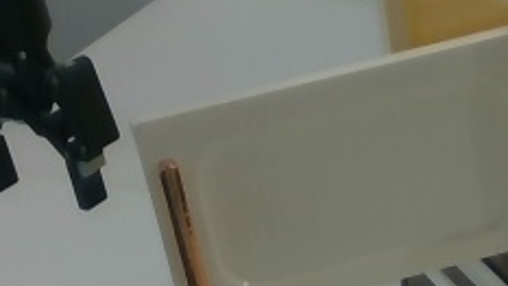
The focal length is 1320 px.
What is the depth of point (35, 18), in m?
0.848
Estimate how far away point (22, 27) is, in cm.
84.0
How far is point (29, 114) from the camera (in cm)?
86.3
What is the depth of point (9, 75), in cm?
86.4
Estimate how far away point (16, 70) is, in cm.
85.7
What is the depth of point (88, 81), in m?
0.848
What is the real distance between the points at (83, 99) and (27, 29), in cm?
5.6
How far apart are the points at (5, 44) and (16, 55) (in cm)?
1.5
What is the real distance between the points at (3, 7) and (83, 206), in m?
0.141
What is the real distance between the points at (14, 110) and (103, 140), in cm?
6.4
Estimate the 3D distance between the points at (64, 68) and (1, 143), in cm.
13.0
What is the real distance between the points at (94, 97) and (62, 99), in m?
0.022
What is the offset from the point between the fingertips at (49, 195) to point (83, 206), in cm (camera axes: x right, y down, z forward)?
3.2, 1.0, -3.6
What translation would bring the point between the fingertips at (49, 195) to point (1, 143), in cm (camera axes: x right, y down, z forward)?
-3.7, -3.8, 1.4
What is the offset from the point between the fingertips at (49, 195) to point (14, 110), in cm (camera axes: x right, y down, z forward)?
-1.0, -5.2, -5.8
